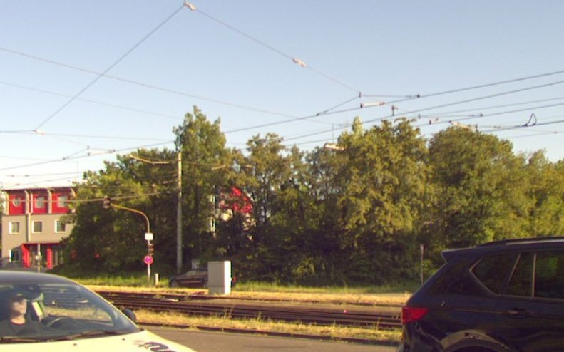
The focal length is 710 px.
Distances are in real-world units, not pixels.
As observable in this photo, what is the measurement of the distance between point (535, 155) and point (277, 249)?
132ft

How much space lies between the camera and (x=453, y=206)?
152 ft

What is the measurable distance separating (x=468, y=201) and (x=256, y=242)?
65.9 feet

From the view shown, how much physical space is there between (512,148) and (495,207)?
215 inches

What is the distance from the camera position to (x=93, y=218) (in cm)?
6737

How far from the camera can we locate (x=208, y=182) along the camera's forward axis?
2468 inches

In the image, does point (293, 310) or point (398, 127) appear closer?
point (293, 310)

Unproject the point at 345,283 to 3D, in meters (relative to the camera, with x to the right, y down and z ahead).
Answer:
(4.34, 7.07, 47.85)

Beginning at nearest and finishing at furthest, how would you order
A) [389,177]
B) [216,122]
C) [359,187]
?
[389,177] < [359,187] < [216,122]

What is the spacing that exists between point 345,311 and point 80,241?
5061cm

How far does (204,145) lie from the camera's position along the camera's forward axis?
2523 inches

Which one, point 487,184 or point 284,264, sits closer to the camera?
point 487,184

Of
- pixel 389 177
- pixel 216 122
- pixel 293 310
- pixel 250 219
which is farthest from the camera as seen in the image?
pixel 216 122

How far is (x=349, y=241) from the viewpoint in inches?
1877

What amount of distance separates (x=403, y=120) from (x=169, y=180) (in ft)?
83.6

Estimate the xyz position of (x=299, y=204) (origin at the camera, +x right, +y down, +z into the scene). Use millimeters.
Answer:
(1406, 2288, 58569)

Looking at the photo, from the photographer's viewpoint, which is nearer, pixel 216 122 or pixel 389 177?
pixel 389 177

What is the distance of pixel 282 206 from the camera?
6102 centimetres

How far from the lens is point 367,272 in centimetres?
4786

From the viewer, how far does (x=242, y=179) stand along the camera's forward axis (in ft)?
179

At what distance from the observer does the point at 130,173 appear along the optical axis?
6885cm

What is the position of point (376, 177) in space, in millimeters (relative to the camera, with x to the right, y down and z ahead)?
(6190, 161, 47143)

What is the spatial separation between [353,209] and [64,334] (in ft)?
140
